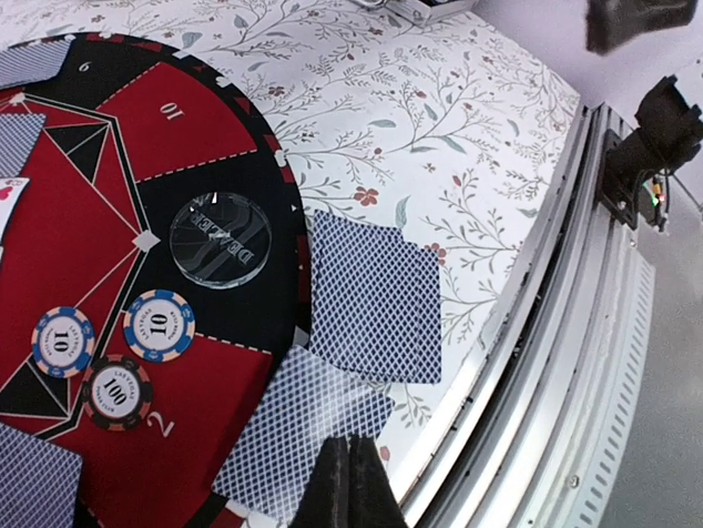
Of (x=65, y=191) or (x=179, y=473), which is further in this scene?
(x=65, y=191)

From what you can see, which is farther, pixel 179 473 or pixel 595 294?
pixel 595 294

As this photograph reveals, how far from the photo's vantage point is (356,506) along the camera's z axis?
0.201 feet

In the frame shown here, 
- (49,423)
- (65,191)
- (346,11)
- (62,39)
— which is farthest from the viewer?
(346,11)

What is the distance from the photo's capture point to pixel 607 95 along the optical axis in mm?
517

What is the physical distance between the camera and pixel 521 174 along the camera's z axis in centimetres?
33.3

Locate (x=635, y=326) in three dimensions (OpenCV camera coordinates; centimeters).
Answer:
(27.6, 6.1, 29.3)

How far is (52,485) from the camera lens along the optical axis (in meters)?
0.124

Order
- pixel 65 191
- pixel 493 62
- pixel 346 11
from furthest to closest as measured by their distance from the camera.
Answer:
pixel 493 62 → pixel 346 11 → pixel 65 191

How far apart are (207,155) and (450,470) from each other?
259 mm

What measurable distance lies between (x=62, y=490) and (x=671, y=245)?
65.0 cm

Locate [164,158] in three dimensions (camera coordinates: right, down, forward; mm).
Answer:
(-126, -71, 228)

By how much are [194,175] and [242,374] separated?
0.431 ft

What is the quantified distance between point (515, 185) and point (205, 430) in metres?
0.314

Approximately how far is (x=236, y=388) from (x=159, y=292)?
6.7 cm

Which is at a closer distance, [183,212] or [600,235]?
[183,212]

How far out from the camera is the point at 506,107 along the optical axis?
385 mm

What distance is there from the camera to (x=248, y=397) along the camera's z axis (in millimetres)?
181

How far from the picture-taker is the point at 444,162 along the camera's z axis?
30.4 cm

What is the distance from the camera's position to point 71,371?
0.154 metres

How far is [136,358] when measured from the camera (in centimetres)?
17.1

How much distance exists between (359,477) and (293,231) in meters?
0.177

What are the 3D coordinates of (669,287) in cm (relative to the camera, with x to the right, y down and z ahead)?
(38.2, 3.0, 34.4)
